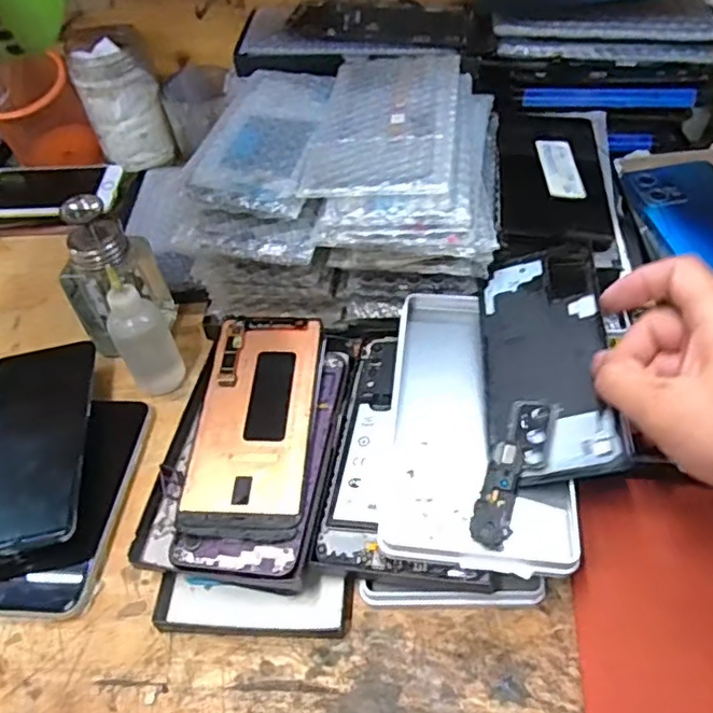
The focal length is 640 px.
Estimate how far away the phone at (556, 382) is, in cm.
37.9
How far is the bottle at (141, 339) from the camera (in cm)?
44.0
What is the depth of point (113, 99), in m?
0.58
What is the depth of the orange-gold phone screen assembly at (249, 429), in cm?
40.8
